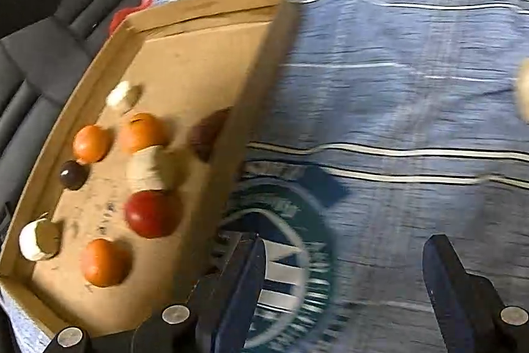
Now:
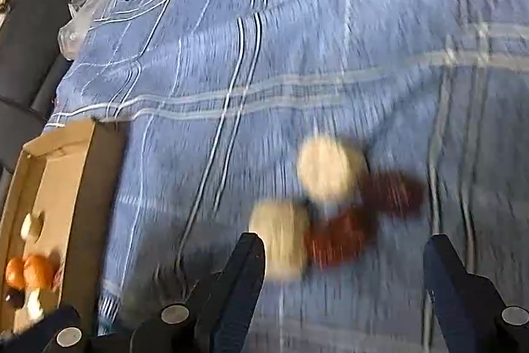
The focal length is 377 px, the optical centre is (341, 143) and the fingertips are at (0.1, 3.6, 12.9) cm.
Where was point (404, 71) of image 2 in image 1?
out of view
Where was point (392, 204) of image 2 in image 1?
out of view
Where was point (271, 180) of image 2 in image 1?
[509, 56]
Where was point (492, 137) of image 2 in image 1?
out of view
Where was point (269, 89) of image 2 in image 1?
out of view
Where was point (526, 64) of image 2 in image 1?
out of view
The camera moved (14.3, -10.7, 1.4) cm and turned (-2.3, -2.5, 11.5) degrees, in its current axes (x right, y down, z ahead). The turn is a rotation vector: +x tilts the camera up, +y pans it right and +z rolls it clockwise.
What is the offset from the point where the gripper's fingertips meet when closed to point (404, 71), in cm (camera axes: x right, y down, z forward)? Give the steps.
In image 1: out of view, so can't triangulate
Estimated depth ~ 17.5 cm
Right of the camera = (x - centre x) * depth / focal length = (404 - 341) * 17.5 / 377 = 2.9 cm
Down from the camera = (y - centre y) * depth / focal length = (71 - 143) * 17.5 / 377 = -3.3 cm
Offset = (right, down, depth) - fingertips = (2.9, -3.3, 17.5) - (0.1, 3.6, 12.9) = (2.8, -6.9, 4.6) cm
Between the fingers? no
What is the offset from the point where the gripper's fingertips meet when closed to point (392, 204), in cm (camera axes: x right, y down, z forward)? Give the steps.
In image 1: out of view, so can't triangulate
Estimated depth ~ 15.5 cm
Right of the camera = (x - centre x) * depth / focal length = (392 - 341) * 15.5 / 377 = 2.1 cm
Down from the camera = (y - centre y) * depth / focal length = (204 - 143) * 15.5 / 377 = 2.5 cm
Offset = (right, down, depth) - fingertips = (2.1, 2.5, 15.5) - (0.1, 3.6, 12.9) = (2.0, -1.1, 2.6) cm
Between the fingers? no
